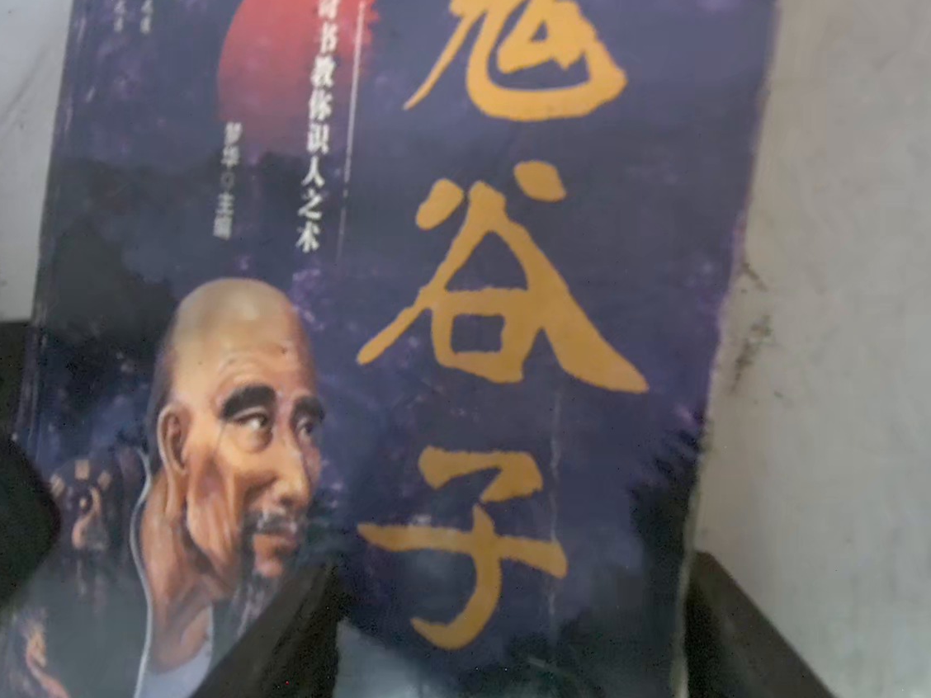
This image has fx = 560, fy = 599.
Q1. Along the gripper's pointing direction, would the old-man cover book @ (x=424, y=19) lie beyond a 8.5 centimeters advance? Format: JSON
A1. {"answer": false}

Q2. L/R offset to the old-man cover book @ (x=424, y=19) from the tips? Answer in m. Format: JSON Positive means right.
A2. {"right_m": -0.012}

